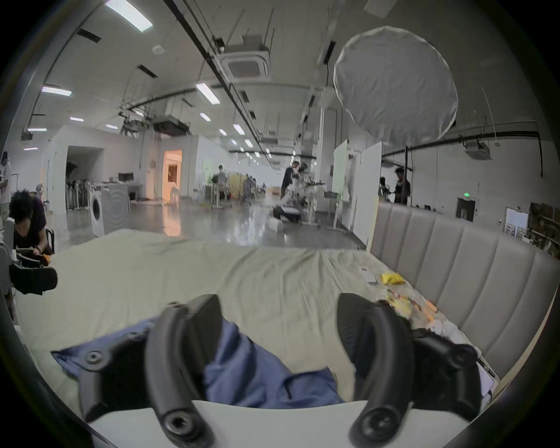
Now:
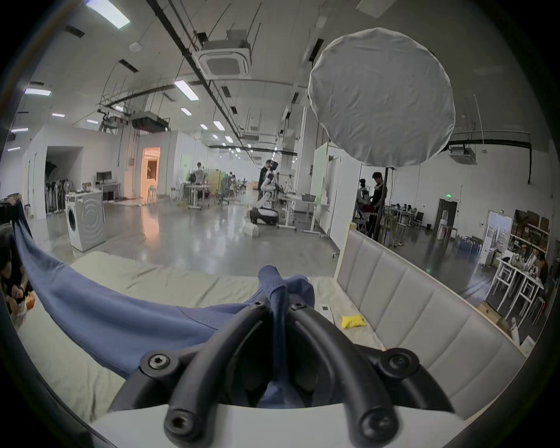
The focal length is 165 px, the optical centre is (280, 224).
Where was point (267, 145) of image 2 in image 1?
[286, 149]
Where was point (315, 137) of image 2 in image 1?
[334, 138]
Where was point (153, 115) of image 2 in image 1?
[174, 119]
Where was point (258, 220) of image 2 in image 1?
[281, 217]
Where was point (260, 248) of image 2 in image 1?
[285, 241]
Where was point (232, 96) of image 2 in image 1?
[250, 101]
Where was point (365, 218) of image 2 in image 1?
hidden
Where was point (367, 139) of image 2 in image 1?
[387, 121]
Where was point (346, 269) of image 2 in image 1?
[379, 237]
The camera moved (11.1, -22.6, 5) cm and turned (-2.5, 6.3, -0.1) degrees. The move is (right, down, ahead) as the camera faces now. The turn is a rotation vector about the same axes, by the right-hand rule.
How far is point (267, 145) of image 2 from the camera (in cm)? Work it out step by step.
Match in image 1: (286, 149)
Lens distortion: small
Corrected for the turn = (286, 149) rotated by (2.5, -6.3, 0.1) degrees = (268, 140)
Disparity in y = 140 - 145 = -5 px, too small to triangulate
Depth ≈ 699.2 cm
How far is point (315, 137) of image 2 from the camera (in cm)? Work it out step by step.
Match in image 1: (334, 138)
Lens distortion: too large to triangulate
Depth ≈ 534.9 cm
